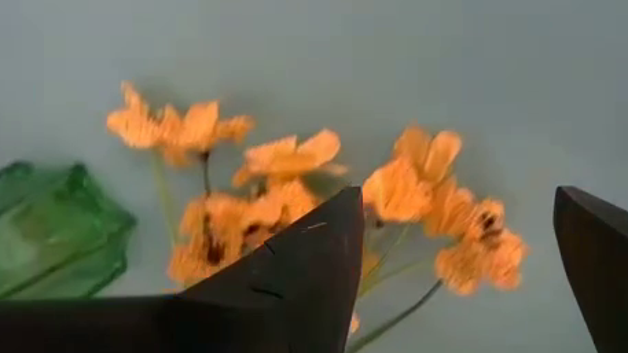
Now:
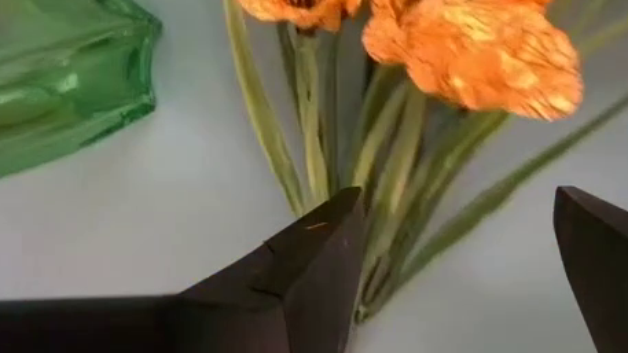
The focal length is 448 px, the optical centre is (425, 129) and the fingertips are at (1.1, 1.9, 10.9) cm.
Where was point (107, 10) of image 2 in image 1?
[102, 217]
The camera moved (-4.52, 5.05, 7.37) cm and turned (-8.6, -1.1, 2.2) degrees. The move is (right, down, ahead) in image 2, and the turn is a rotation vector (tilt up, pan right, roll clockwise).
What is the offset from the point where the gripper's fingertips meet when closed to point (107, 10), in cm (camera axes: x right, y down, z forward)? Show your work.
Same point in image 1: (102, 217)
Lens distortion: small
Without the rotation = (102, 217) rotated by (8.6, 1.1, -2.2) degrees = (123, 160)
Shift in y = 160 - 10 = 150 px
Pixels from centre = 160 - 129 = 31 px
Depth = (focal length × move down - pixels from centre × move ahead) / shift = (448 × 5.05 - 31 × 7.37) / 150 = (2262.4 - 228.47) / 150 = 2033.93 / 150 = 13.6 cm
Right of the camera = (x - centre x) × depth / focal length = (107 - 425) × 13.6 / 448 = -9.7 cm
Down from the camera = (y - centre y) × depth / focal length = (10 - 129) × 13.6 / 448 = -3.6 cm
Offset = (right, down, depth) - fingertips = (-9.7, -3.6, 13.6) - (1.1, 1.9, 10.9) = (-10.8, -5.5, 2.7) cm
If I closed now, would that point be between the fingertips? no
